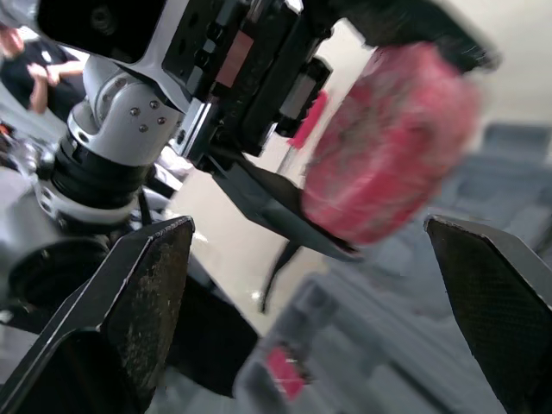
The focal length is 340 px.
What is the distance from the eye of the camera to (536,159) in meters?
0.188

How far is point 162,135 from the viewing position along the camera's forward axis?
21.4cm

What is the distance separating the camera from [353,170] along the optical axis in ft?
0.293

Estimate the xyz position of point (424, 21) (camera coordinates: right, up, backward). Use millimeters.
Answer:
(37, 47, -85)

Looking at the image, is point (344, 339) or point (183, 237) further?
point (344, 339)

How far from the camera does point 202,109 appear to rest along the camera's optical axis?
0.415 ft

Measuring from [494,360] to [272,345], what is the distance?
8.72 inches

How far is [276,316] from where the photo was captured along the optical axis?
30.7cm

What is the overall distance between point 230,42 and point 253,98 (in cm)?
2.3

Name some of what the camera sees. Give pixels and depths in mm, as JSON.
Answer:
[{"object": "tape measure", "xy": [387, 147], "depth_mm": 78}]

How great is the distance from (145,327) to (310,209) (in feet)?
0.184

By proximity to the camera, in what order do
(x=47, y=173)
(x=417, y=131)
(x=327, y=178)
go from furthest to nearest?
(x=47, y=173) > (x=327, y=178) > (x=417, y=131)

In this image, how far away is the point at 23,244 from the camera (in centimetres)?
22.6

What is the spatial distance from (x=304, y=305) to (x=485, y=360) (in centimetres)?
20.3

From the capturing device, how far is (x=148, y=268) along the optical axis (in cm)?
6.9

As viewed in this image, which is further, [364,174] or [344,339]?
[344,339]

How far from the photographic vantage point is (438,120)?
0.244ft

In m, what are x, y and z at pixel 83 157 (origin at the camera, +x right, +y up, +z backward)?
(-0.123, 0.032, -0.213)
